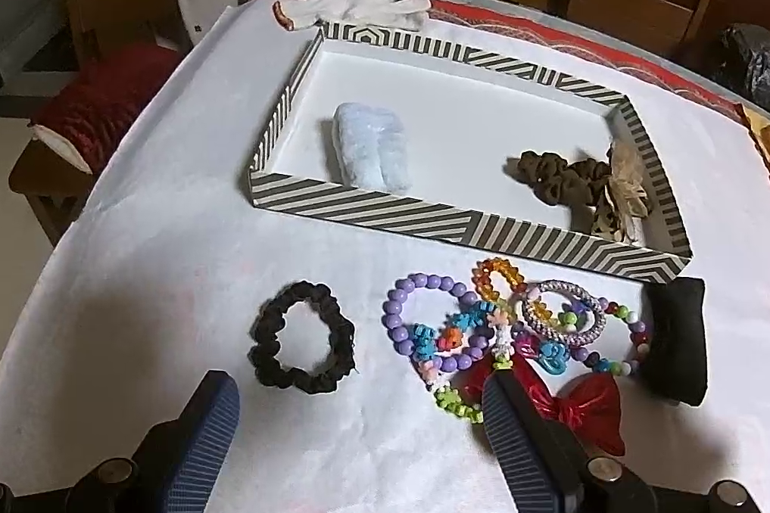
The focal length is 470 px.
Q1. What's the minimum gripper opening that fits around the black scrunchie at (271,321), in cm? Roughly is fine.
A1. ~6 cm

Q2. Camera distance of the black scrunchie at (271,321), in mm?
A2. ~267 mm

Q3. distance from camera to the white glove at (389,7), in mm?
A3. ~516 mm

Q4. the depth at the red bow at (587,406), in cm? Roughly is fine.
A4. ~25 cm

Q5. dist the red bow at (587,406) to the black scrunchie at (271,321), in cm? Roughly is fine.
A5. ~20 cm

